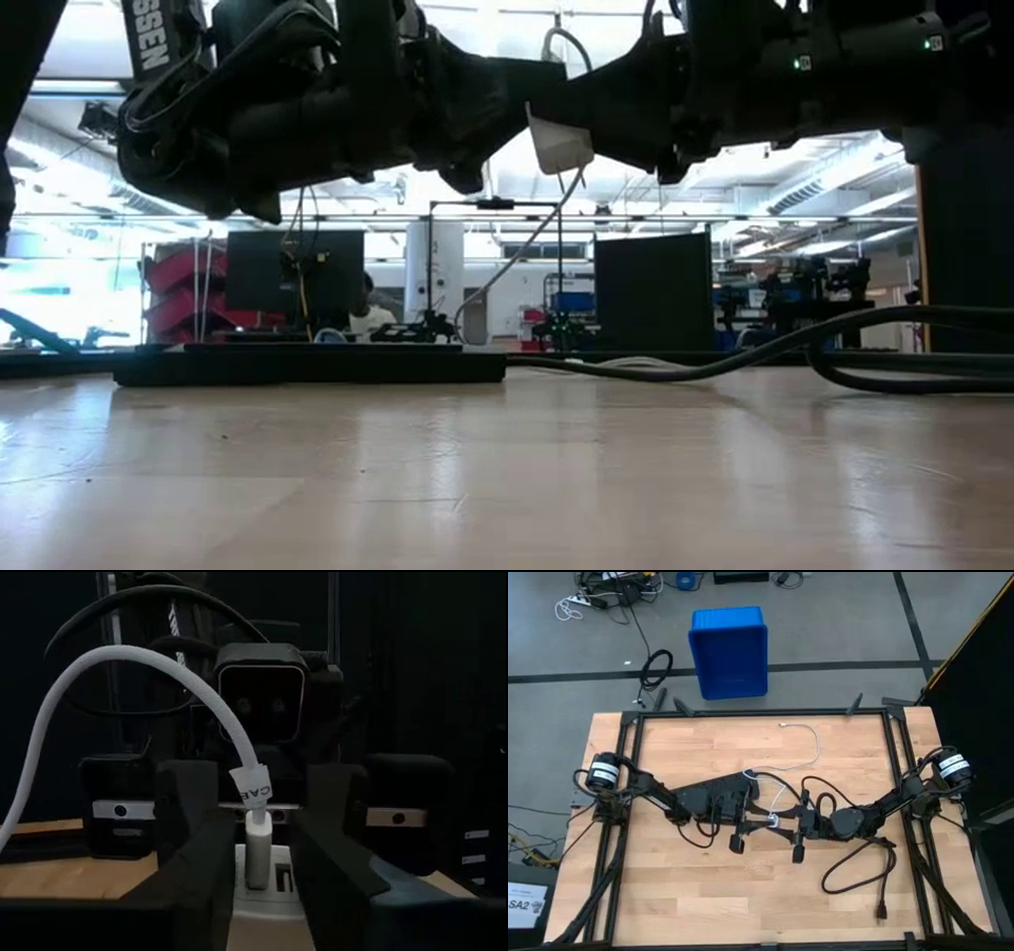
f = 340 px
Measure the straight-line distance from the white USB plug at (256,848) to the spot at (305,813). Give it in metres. 0.018
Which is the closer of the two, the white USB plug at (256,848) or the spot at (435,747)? white USB plug at (256,848)
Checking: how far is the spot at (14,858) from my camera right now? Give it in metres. 0.445
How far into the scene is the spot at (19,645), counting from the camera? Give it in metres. 0.913
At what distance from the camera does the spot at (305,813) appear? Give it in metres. 0.101
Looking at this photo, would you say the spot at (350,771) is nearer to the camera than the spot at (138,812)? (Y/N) Y
